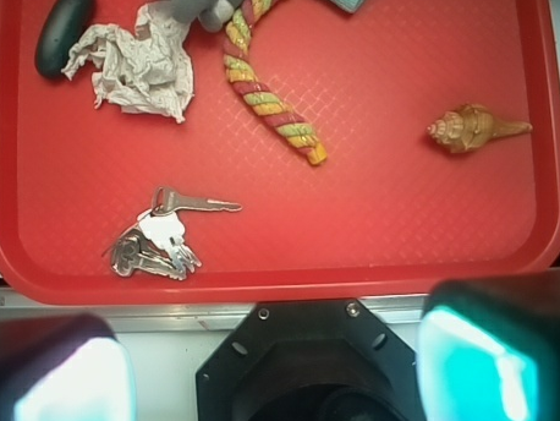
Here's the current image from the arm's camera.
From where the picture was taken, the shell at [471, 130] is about 27 centimeters away.
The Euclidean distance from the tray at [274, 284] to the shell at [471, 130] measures 17 centimeters.
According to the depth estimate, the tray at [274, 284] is 28 centimeters from the camera.
